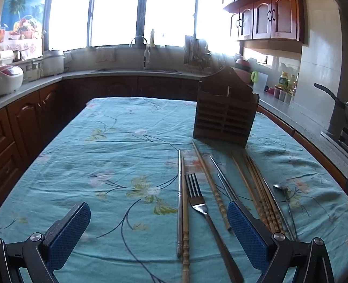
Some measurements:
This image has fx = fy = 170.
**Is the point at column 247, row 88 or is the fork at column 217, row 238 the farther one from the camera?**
point at column 247, row 88

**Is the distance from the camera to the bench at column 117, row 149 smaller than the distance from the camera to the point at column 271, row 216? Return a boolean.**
false

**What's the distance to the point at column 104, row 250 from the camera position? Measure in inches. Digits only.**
5.5

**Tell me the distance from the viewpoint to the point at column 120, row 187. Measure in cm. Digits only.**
23.1

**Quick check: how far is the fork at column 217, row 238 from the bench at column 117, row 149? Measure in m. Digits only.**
0.246

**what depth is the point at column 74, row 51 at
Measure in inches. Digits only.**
59.5

